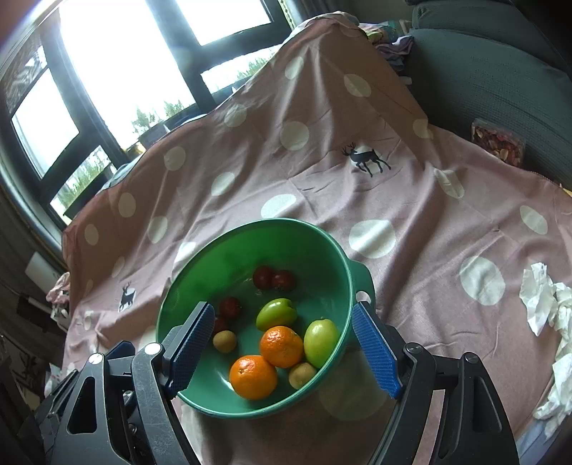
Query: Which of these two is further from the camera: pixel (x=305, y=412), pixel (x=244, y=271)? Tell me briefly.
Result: I think pixel (x=244, y=271).
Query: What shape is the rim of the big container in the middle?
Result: The rim is round.
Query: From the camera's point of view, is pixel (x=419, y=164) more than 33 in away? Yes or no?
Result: No.
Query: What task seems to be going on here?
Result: The gripper seems to be reaching for the bowl or the fruit in it.
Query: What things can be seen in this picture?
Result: Bowl, fruit, spotted cloth, windows, gripper fingers, crumpled white material
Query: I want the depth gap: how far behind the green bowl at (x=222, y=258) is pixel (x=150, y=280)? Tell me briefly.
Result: Looks like 4.9 in.
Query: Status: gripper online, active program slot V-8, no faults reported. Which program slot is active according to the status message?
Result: The active program slot is V-8.
